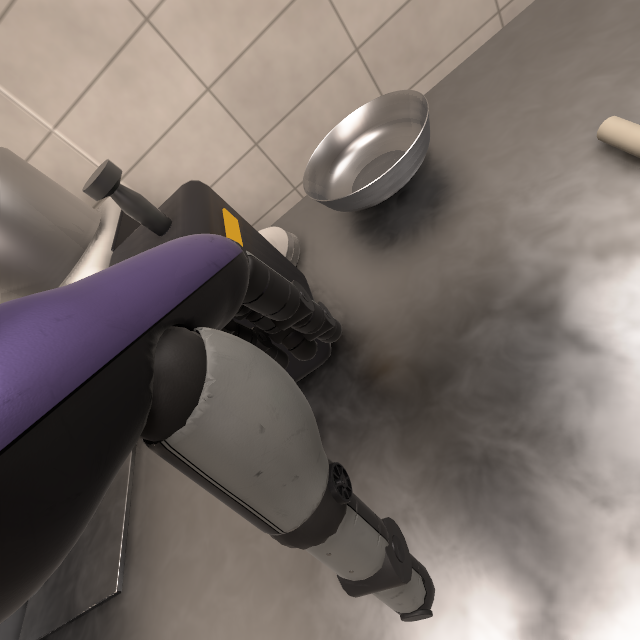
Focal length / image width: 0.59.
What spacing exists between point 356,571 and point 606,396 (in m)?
0.353

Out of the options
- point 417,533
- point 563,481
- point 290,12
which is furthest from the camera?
point 290,12

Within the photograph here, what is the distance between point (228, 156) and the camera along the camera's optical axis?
3.041ft

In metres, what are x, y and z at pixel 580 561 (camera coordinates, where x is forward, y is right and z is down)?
(0.344, 0.232, 0.215)

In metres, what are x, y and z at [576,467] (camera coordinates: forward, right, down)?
(0.379, 0.252, 0.145)

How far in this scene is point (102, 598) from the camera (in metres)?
0.664

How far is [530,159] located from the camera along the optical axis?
60.2 centimetres

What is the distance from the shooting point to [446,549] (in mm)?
409

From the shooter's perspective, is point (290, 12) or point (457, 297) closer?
point (457, 297)

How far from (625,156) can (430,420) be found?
434mm

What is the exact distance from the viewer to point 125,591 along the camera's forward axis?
2.155ft

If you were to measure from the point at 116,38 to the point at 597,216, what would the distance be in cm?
87.8

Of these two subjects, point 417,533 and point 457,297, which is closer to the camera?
point 417,533

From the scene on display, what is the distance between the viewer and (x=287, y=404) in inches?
5.46

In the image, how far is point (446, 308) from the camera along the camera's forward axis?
55.8cm

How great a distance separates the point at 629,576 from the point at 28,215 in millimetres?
830

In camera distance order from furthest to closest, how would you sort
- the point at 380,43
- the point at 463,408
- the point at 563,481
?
the point at 380,43
the point at 463,408
the point at 563,481

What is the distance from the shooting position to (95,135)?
32.70 inches

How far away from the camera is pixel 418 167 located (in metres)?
0.701

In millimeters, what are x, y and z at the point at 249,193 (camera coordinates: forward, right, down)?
(1001, -183, -328)

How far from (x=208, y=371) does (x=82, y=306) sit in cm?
4.0

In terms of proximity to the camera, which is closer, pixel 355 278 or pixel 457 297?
pixel 457 297

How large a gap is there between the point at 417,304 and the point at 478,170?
0.268m
